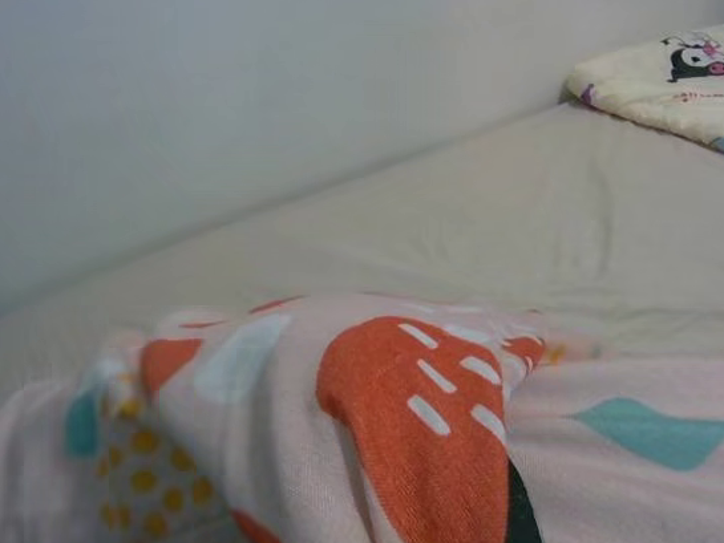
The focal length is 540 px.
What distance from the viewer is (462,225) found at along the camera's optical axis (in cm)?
86.5

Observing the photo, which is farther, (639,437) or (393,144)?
(393,144)

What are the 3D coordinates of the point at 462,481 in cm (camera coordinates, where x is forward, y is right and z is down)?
(6.9, 1.3, 2.7)

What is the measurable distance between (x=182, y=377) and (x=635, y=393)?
9.8 cm

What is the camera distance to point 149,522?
0.150m

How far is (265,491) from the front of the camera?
78 millimetres

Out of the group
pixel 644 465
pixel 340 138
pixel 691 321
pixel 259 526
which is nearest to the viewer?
pixel 259 526

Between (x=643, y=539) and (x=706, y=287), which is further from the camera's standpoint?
(x=706, y=287)

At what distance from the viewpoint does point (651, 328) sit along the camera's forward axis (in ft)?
2.145

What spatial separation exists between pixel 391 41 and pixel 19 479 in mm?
871

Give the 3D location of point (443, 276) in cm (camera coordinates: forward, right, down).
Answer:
(76.4, 11.3, 0.8)

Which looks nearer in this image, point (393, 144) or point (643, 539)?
point (643, 539)

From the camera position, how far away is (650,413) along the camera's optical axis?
10.8cm

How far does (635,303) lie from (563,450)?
0.671 metres

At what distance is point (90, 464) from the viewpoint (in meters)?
0.156

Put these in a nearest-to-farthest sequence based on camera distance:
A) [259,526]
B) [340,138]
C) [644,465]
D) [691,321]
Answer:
[259,526] → [644,465] → [691,321] → [340,138]

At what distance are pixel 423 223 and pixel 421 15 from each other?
13.81 inches

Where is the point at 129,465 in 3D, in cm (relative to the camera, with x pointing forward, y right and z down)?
(15.0, -6.5, 5.4)

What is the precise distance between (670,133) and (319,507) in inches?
47.82

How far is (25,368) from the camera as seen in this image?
0.686m

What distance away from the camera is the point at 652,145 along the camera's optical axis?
3.431 feet

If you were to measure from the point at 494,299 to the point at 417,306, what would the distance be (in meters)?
0.622

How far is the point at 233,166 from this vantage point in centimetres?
86.1
